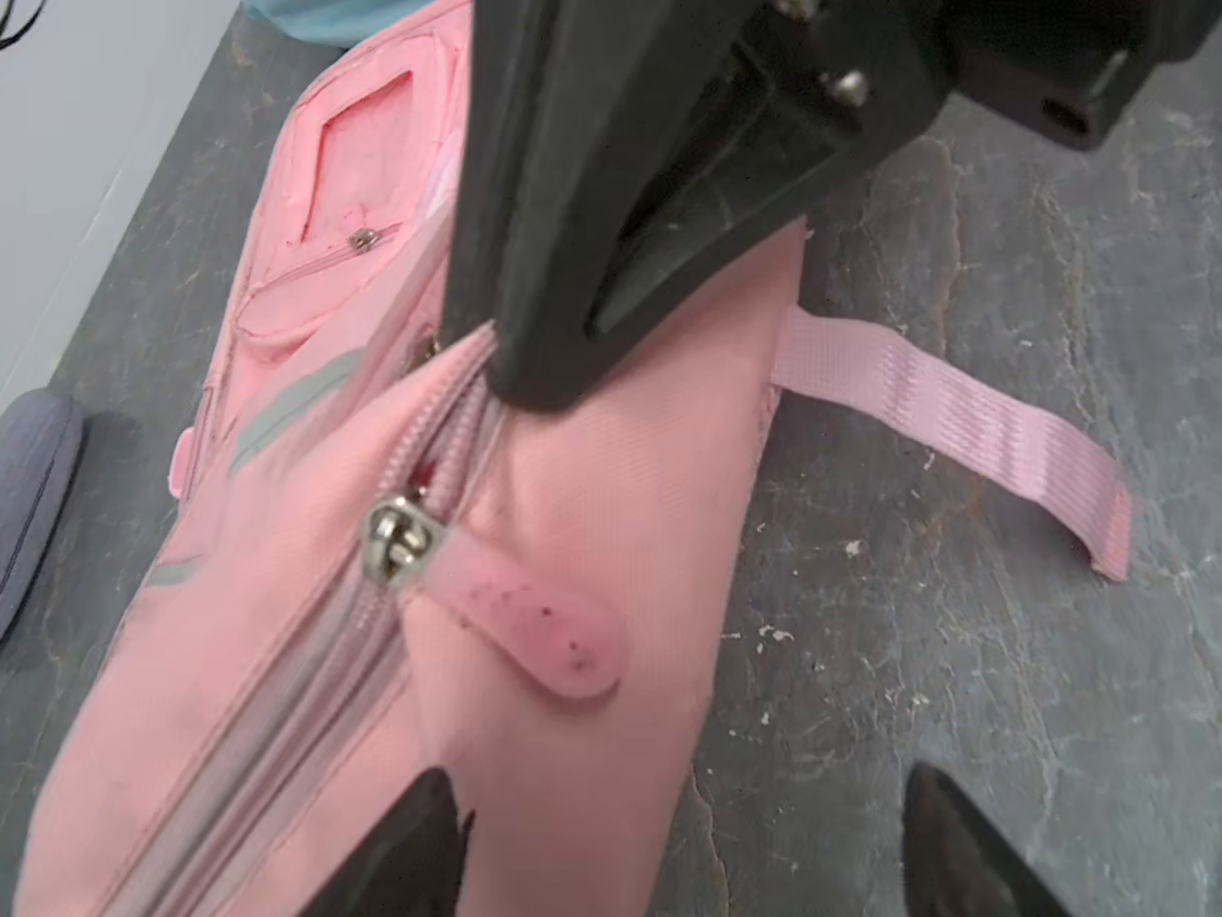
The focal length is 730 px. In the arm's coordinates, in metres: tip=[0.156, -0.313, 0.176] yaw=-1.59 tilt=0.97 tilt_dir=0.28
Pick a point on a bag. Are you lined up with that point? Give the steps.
Bag: pixel (418, 636)
Where the gripper would land if lowered straight down: (879, 771)
Gap right in the picture ≈ -0.031 m
Gap up in the picture ≈ 0.019 m
Picture right, in the arm's axes = (cos(yaw), sin(yaw)) = (cos(-1.59), sin(-1.59)) = (-0.019, -1.000)
Picture up, in the arm's axes = (-sin(yaw), cos(yaw)) = (1.000, -0.019)
Move = gap right × picture right + gap up × picture up = -0.031 × (-0.019, -1.000) + 0.019 × (1.000, -0.019) = (0.020, 0.031) m
Goal = tip + move = (0.156, -0.313) + (0.020, 0.031) = (0.176, -0.282) m
Length of the move = √(0.020² + 0.031²) = 0.037 m
Lined up (within 0.02 m)? 0.037 ≥ 0.02, so no
